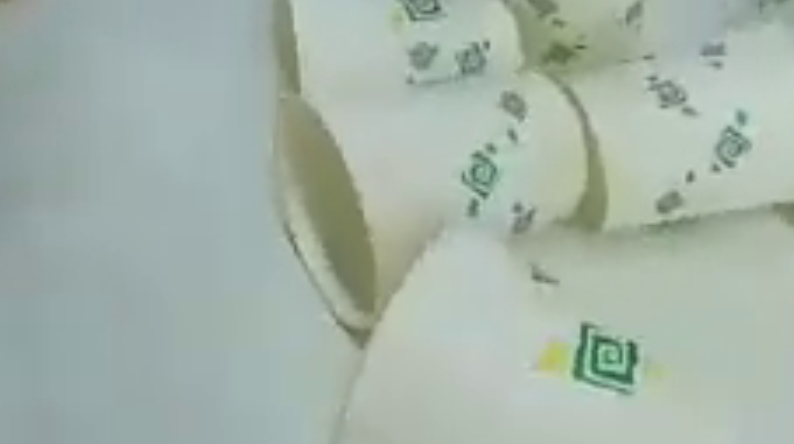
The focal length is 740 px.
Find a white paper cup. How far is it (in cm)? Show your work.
Pixel: (718, 127)
Edges: (686, 56), (711, 211)
Apparent span = √((711 - 686)² + (211 - 56)²) = 157 px
Real span ≈ 5.4 cm
Distance from the camera = focal length · real span / apparent span = 740 · 5.4 / 157 = 25.5 cm
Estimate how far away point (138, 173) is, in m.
0.28
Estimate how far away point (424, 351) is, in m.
0.15
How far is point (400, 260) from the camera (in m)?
0.20
